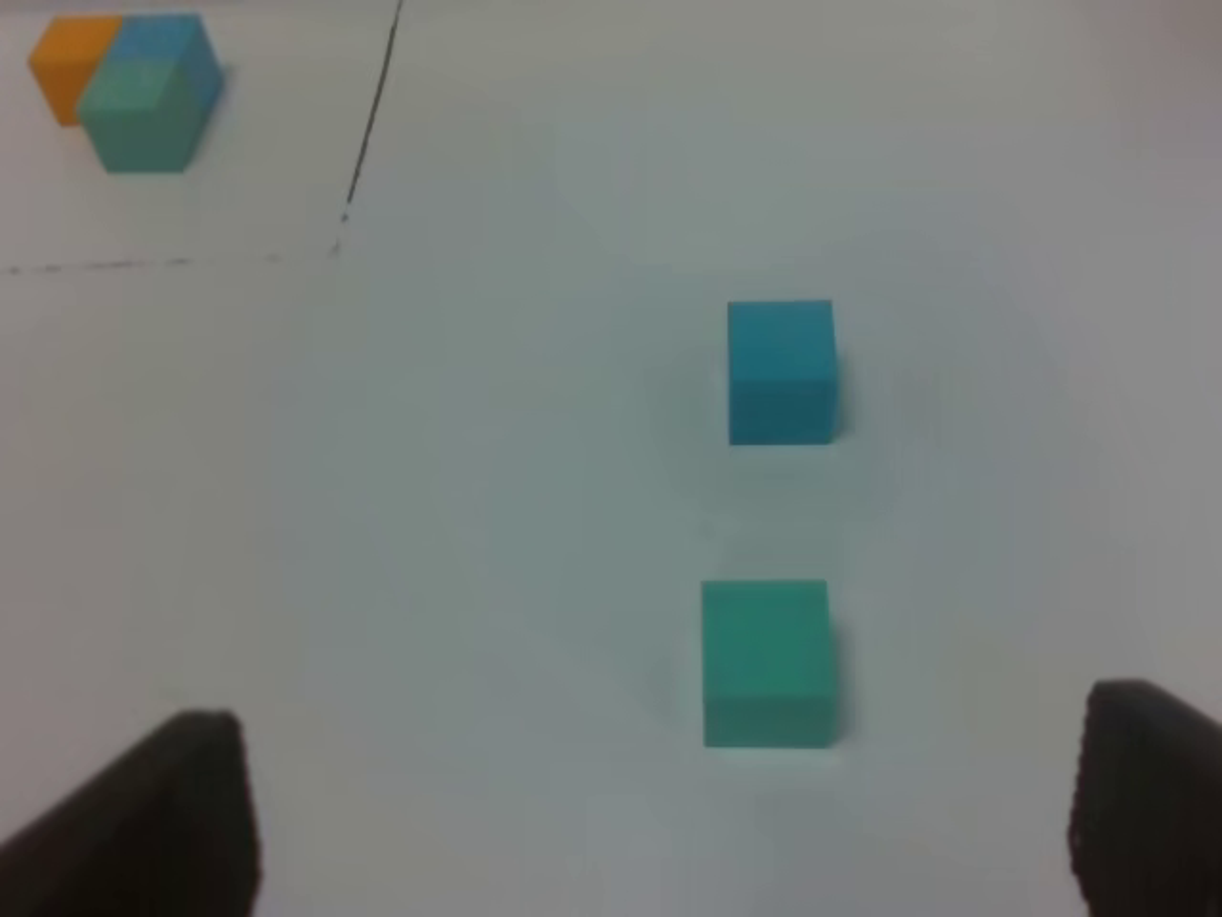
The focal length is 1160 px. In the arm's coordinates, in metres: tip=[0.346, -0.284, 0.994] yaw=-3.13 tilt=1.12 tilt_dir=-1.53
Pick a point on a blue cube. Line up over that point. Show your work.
Blue cube: pixel (781, 373)
Going straight down, the gripper lands: below the image
Offset right in the image ~ 0.052 m
Offset up in the image ~ 0.214 m
Image right, in the arm's axes = (cos(yaw), sin(yaw)) = (cos(-3.13), sin(-3.13)) = (-1.000, -0.012)
Image up, in the arm's axes = (-sin(yaw), cos(yaw)) = (0.012, -1.000)
Move = offset right * image right + offset up * image up = 0.052 * (-1.000, -0.012) + 0.214 * (0.012, -1.000) = (-0.049, -0.215) m
Target = tip + move = (0.346, -0.284) + (-0.049, -0.215) = (0.297, -0.499) m
Length of the move = sqrt((-0.049)**2 + (-0.215)**2) = 0.221 m
Lined up before moving (within 0.02 m)? 0.221 >= 0.02, so no
